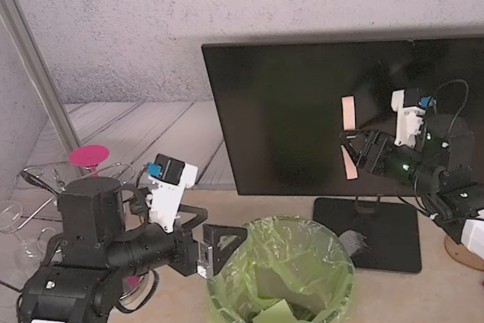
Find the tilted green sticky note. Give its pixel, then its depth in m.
(279, 315), 0.909 m
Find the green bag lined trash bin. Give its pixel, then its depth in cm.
(278, 299), 91.7 cm
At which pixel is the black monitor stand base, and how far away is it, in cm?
(389, 230), 112.2 cm
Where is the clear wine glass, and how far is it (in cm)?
(5, 216), 80.3 cm
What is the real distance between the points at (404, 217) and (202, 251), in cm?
69.7
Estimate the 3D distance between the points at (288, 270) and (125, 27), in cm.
59.2
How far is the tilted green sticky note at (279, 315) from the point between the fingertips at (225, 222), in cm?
30.6
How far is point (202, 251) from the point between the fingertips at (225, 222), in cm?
9.7
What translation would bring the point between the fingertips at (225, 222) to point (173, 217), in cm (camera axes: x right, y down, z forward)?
-5.3, -0.7, -9.2
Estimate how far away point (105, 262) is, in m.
0.510
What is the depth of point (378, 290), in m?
1.032
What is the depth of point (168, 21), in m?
0.938
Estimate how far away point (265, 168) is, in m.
1.199
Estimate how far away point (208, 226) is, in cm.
57.8
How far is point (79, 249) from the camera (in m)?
0.503
